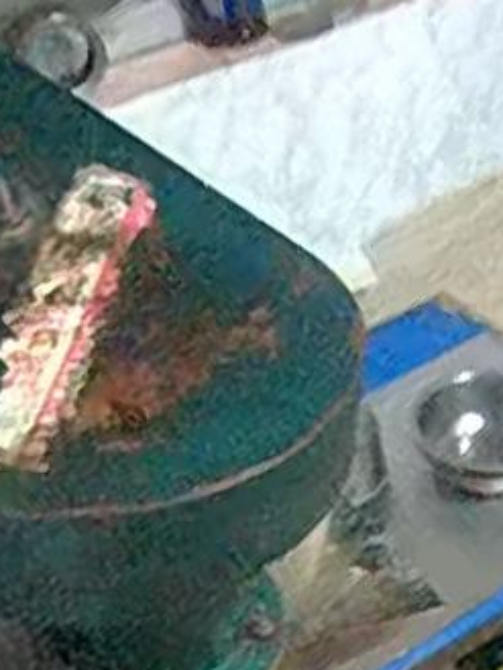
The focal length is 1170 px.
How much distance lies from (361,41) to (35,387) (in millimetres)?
1021

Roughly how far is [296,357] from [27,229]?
20.6 cm

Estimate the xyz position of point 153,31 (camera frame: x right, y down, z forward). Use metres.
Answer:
(-0.115, -0.364, 1.431)

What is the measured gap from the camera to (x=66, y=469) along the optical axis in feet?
1.914

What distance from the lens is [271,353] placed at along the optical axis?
65.5 cm

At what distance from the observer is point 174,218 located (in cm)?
76.5

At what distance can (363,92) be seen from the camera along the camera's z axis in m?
1.551

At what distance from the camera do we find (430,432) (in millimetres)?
1416

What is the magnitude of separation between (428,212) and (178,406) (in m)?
1.102

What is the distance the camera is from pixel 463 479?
54.03 inches

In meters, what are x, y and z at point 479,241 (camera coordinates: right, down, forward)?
(0.341, -0.140, 1.730)

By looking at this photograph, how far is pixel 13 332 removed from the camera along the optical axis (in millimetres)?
669

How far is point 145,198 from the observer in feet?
2.558

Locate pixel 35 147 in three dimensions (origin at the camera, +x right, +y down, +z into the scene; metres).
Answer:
(-0.148, -0.129, 0.832)

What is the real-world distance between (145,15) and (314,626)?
2.721ft

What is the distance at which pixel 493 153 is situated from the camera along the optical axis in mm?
1697
